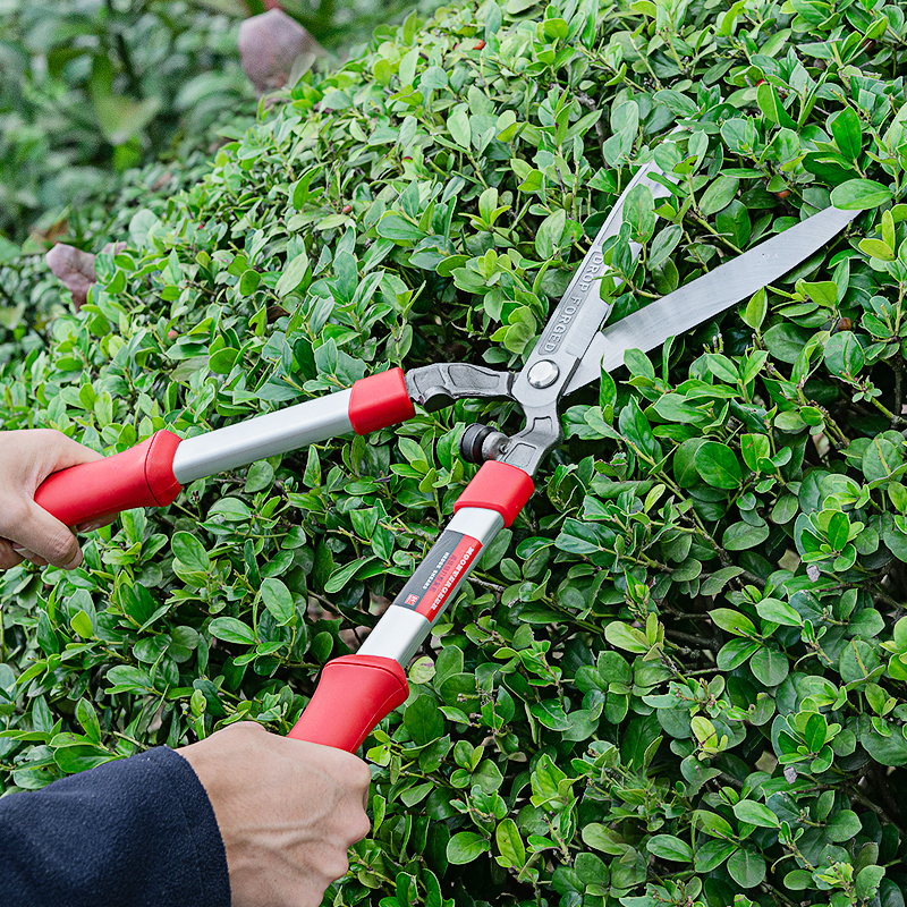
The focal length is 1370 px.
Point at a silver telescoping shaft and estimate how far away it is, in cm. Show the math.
Pixel: (262, 438)
Edge pixels: (174, 467), (348, 408)
Size in the image = √((348 − 174)² + (467 − 408)²) = 184 px
Actual size ≈ 12.5 cm
Depth = focal length × actual size / size in the image = 1370 × 12.5 / 184 = 93.1 cm
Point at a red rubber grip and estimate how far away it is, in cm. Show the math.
Pixel: (113, 483)
Edge pixels: (40, 506), (172, 463)
Size in the image = √((172 − 40)² + (506 − 463)²) = 139 px
Actual size ≈ 9.7 cm
Depth = focal length × actual size / size in the image = 1370 × 9.7 / 139 = 95.6 cm
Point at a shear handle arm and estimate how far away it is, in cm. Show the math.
Pixel: (219, 450)
Edge pixels: (39, 505), (406, 392)
Size in the image = √((406 − 39)² + (505 − 392)²) = 384 px
Actual size ≈ 26.3 cm
Depth = focal length × actual size / size in the image = 1370 × 26.3 / 384 = 93.8 cm
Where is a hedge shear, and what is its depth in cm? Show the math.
Pixel: (489, 447)
Edge pixels: (64, 520), (852, 214)
Size in the image = √((852 − 64)² + (520 − 214)²) = 845 px
Actual size ≈ 56.7 cm
Depth = focal length × actual size / size in the image = 1370 × 56.7 / 845 = 91.9 cm
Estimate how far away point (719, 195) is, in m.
0.92
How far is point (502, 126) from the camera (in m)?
1.01
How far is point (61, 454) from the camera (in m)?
0.98
